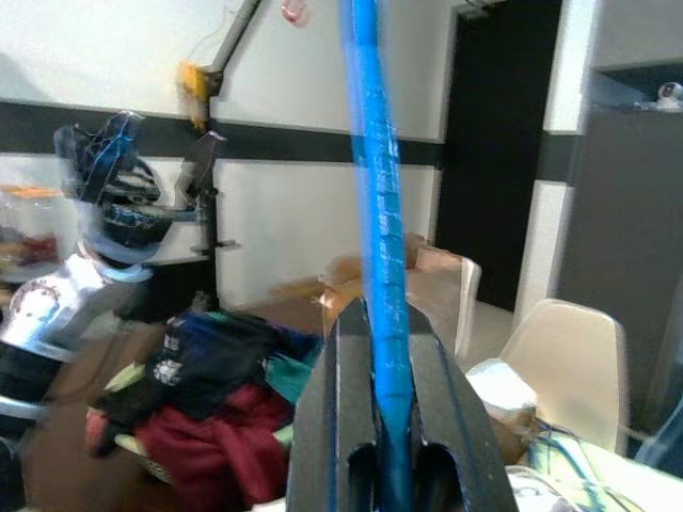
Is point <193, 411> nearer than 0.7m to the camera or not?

yes

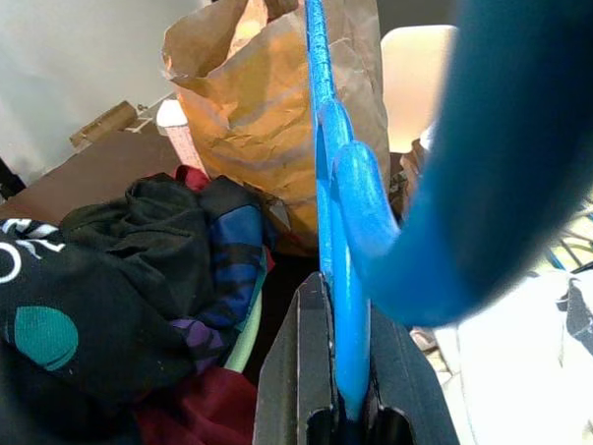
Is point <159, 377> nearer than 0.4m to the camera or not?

yes

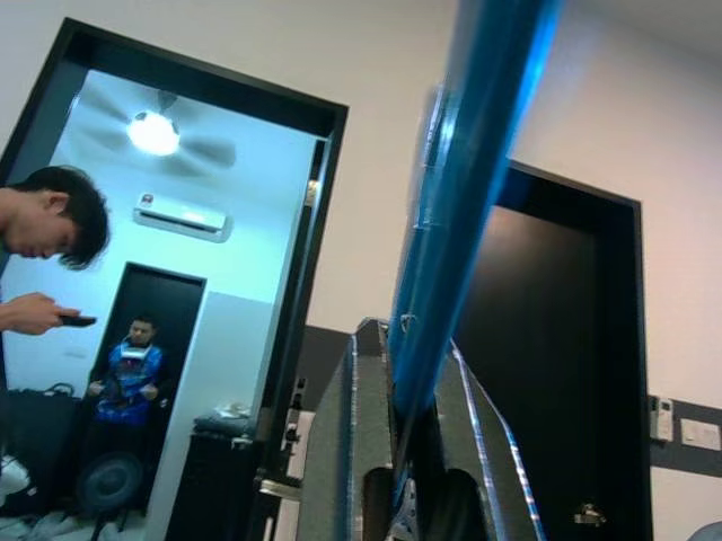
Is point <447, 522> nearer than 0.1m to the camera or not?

yes

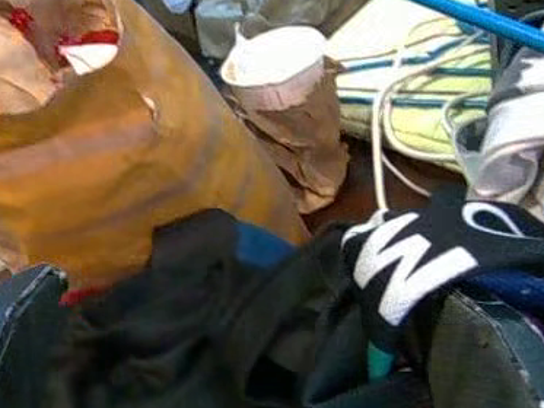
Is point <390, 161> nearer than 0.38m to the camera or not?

no

